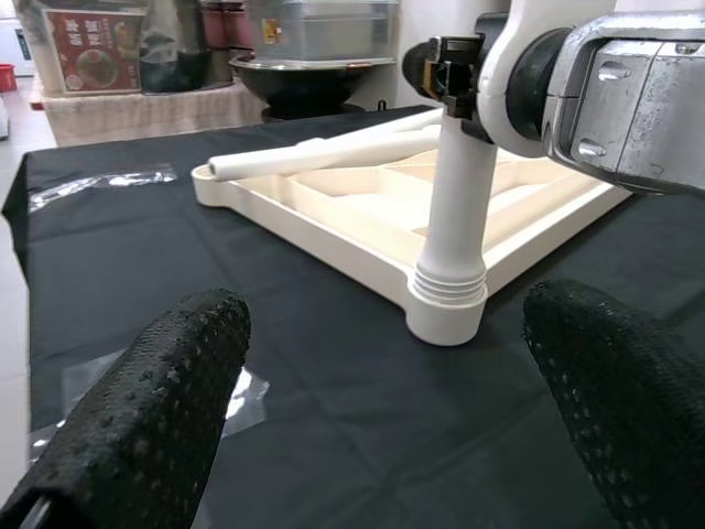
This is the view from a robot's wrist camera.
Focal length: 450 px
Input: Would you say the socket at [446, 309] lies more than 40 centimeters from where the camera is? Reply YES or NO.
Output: NO
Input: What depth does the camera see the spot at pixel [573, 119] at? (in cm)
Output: 15.9 centimeters, roughly.
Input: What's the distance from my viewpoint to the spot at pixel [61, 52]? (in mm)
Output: That's 990 millimeters.
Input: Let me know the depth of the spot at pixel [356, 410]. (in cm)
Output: Around 26.4 centimeters.
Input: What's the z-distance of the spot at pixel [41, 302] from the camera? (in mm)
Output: It's about 344 millimeters away.
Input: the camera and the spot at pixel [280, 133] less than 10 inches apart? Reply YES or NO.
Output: NO
